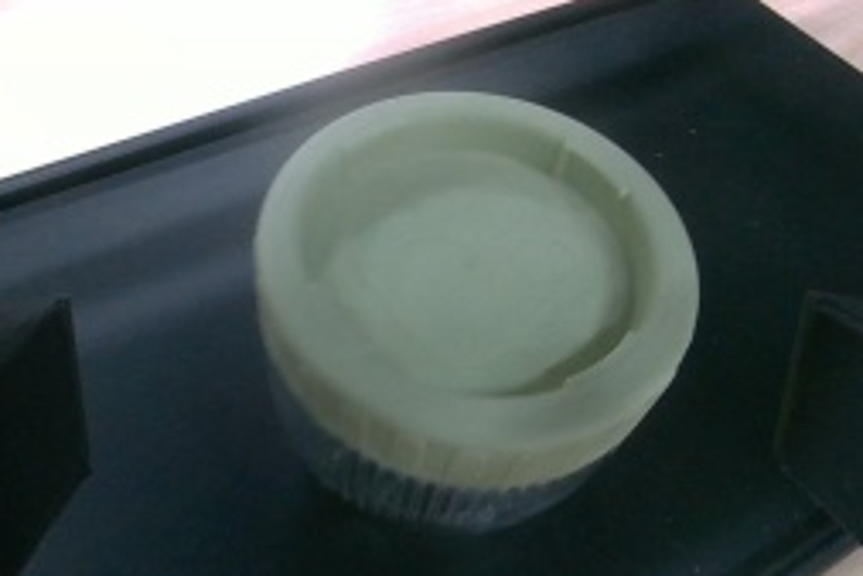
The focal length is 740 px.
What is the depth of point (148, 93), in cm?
27.8
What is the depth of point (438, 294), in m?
0.136
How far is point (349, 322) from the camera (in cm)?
12.2
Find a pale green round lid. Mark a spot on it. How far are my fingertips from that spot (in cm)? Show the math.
Where the fingertips would meet: pixel (421, 322), depth: about 11.4 cm
Pale green round lid: pixel (482, 281), depth: about 13.8 cm
Forward = object depth - fingertip depth = 13.8 - 11.4 = 2.4 cm
Right of the fingertips: about 1.4 cm
Down from the fingertips: about -0.6 cm
Distance = sqrt(forward^2 + right^2 + down^2) = sqrt(2.4^2 + 1.4^2 + (-0.6)^2) = 2.8 cm
